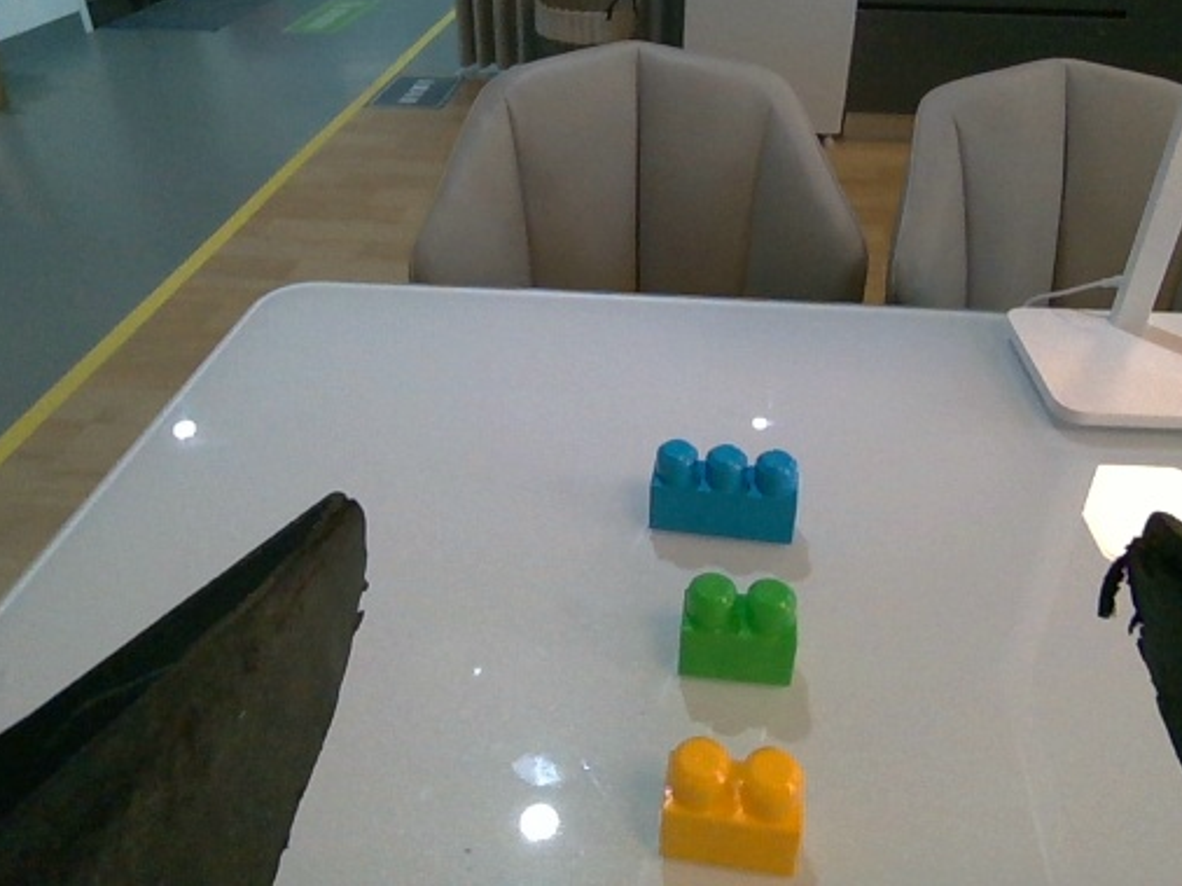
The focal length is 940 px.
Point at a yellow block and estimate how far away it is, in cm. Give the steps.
Position in the image: (734, 803)
Edges: (663, 795), (805, 815)
Apparent size = √((805 − 663)² + (815 − 795)²) = 143 px
True size ≈ 6.2 cm
Distance from the camera = focal length × true size / apparent size = 940 × 6.2 / 143 = 40.8 cm
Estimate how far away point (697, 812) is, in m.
0.40
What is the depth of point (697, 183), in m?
1.00
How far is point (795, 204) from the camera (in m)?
0.97
